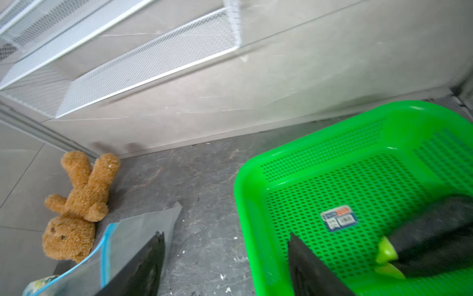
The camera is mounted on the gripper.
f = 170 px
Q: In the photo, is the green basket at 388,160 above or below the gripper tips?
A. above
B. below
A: A
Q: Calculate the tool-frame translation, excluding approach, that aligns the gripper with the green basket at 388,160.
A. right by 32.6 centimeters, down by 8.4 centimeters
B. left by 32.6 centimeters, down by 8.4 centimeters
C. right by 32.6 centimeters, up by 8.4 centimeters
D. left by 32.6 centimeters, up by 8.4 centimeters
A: A
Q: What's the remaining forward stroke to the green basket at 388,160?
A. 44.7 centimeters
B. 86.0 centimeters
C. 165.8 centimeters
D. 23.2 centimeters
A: D
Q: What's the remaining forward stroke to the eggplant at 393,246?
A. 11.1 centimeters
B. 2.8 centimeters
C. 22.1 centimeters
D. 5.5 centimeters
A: A
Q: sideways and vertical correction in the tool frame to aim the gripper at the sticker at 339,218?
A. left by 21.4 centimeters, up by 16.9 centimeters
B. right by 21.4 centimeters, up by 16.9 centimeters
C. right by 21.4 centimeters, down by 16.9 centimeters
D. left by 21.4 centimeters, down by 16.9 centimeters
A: C
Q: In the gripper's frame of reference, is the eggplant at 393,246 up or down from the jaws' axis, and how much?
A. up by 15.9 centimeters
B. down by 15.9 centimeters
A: B
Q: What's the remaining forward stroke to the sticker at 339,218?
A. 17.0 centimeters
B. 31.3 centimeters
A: A
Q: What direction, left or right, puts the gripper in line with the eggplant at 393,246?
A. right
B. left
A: A
